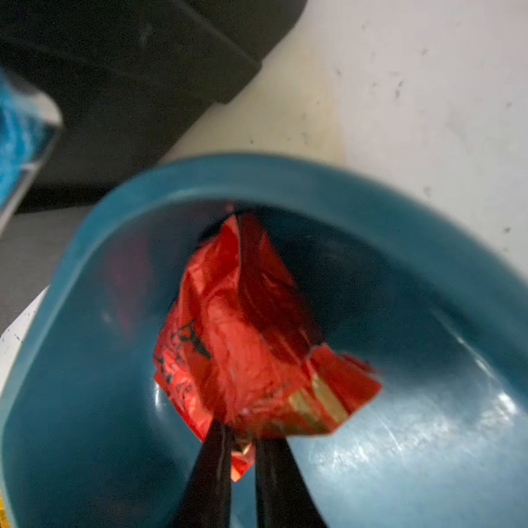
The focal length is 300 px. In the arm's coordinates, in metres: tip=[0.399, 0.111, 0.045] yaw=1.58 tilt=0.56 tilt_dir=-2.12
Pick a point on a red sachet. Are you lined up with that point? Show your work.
Red sachet: pixel (249, 367)
Spot straight below the gripper: (276, 379)
Offset right in the image ≈ 0.009 m (measured in the arm's xy plane; from this camera angle, the point appears left of the landing spot)
Offset up in the image ≈ 0.028 m
Image right, in the arm's axes = (cos(yaw), sin(yaw)) = (cos(1.58), sin(1.58)) = (-0.009, 1.000)
Image up, in the arm's axes = (-sin(yaw), cos(yaw)) = (-1.000, -0.009)
Move = offset right × image right + offset up × image up = 0.009 × (-0.009, 1.000) + 0.028 × (-1.000, -0.009) = (-0.028, 0.009) m
Goal = tip + move = (0.399, 0.111) + (-0.028, 0.009) = (0.371, 0.120) m
Distance to move = √((-0.028)² + 0.009²) = 0.029 m
Lined up (within 0.02 m)? 0.029 ≥ 0.02, so no
